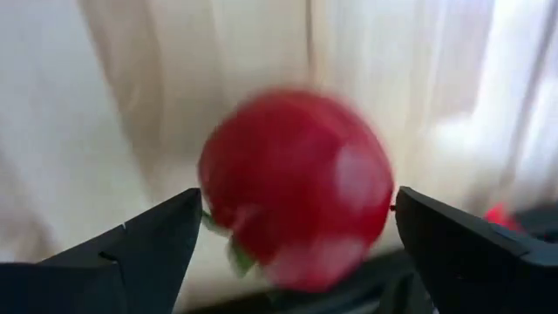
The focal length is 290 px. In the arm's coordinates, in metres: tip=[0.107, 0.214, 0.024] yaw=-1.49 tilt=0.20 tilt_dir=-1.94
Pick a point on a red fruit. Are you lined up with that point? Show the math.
Red fruit: pixel (295, 188)
Spot straight below the gripper: (306, 206)
Gap right in the picture: about -0.009 m
Gap up in the picture: about 0.021 m
Picture right, in the arm's axes = (cos(yaw), sin(yaw)) = (cos(-1.49), sin(-1.49)) = (0.081, -0.997)
Picture up, in the arm's axes = (-sin(yaw), cos(yaw)) = (0.997, 0.081)
Move = gap right * picture right + gap up * picture up = -0.009 * (0.081, -0.997) + 0.021 * (0.997, 0.081) = (0.020, 0.011) m
Target = tip + move = (0.107, 0.214) + (0.020, 0.011) = (0.127, 0.225) m
Length of the move = sqrt(0.020^2 + 0.011^2) = 0.023 m
Lined up (within 0.02 m)? 0.023 >= 0.02, so no
